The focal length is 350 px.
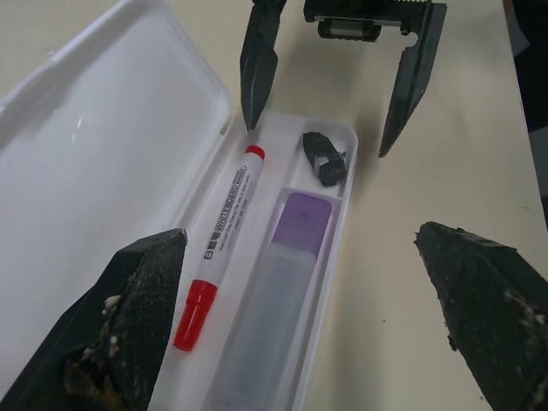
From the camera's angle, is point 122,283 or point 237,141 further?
point 237,141

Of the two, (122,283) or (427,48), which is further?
(427,48)

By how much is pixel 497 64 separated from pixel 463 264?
0.29 m

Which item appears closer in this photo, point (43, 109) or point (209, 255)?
point (43, 109)

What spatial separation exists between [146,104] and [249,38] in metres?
0.07

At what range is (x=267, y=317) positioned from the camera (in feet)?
0.56

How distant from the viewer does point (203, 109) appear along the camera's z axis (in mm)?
214

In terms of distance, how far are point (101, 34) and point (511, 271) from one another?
18.1 cm

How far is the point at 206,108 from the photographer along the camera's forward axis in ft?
0.71

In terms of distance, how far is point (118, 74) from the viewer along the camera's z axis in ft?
0.55

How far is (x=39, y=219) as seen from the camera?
0.14 m

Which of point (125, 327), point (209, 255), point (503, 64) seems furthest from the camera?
point (503, 64)

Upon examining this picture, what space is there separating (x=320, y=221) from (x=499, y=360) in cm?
13.6

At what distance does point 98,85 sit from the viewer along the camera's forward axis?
0.520 ft

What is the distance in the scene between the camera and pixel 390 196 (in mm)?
214

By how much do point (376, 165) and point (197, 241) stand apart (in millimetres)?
127

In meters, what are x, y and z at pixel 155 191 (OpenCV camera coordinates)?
(-0.064, -0.008, 0.185)

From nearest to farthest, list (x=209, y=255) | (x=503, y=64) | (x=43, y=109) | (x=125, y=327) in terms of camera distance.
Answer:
(x=125, y=327) < (x=43, y=109) < (x=209, y=255) < (x=503, y=64)

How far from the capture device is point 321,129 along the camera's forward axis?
0.795 ft

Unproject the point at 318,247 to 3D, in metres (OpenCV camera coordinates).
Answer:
(0.025, 0.023, 0.191)

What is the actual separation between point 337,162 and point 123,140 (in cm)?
12.3

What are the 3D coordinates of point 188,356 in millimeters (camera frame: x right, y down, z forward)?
(-41, 74, 166)

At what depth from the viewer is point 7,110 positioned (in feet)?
0.42
